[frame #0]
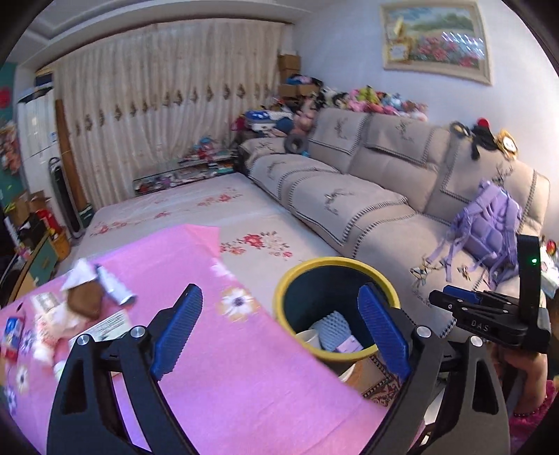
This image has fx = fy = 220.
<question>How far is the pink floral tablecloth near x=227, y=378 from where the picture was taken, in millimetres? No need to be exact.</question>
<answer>It's 203 mm away.</answer>
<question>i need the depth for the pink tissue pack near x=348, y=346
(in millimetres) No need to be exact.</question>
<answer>Close to 348 mm.</answer>
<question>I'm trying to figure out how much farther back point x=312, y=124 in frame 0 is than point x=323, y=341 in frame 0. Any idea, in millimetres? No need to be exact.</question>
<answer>Estimated 1589 mm.</answer>
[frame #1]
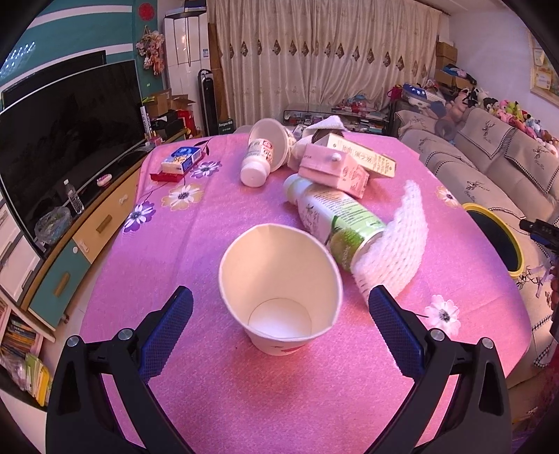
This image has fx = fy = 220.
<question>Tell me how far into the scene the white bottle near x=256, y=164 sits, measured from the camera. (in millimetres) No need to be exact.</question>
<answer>302 mm or so.</answer>
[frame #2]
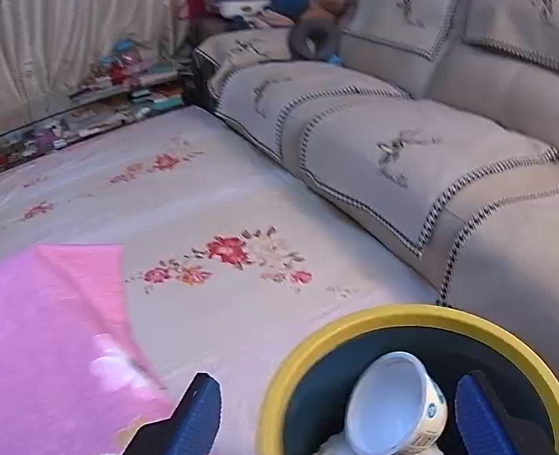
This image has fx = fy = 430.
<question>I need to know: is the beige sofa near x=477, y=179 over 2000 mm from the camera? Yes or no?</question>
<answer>no</answer>
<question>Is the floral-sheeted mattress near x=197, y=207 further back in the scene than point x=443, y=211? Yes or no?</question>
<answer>yes</answer>
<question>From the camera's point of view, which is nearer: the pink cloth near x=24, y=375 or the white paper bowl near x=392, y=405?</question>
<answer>The pink cloth.</answer>
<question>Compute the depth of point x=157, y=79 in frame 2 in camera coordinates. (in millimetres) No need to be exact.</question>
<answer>2250 mm from the camera.</answer>
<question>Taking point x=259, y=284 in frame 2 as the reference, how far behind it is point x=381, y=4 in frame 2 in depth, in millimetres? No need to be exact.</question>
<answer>Depth difference is 621 mm.</answer>
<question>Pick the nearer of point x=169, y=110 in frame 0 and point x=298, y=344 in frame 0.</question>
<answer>Point x=298, y=344 in frame 0, I think.</answer>
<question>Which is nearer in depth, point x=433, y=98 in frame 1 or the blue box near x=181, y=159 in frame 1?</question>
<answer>The blue box near x=181, y=159 in frame 1, I think.</answer>
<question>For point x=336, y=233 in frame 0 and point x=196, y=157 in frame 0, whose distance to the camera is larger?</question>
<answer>Point x=196, y=157 in frame 0 is the more distant one.</answer>
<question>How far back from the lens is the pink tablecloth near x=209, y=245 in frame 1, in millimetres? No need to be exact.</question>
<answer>About 238 mm from the camera.</answer>
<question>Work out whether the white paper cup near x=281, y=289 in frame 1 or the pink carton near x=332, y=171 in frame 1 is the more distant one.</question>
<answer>The pink carton is farther.</answer>
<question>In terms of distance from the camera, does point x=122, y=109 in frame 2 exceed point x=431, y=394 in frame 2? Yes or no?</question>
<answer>yes</answer>
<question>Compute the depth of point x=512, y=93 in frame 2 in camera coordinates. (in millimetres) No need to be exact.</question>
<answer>1189 mm.</answer>
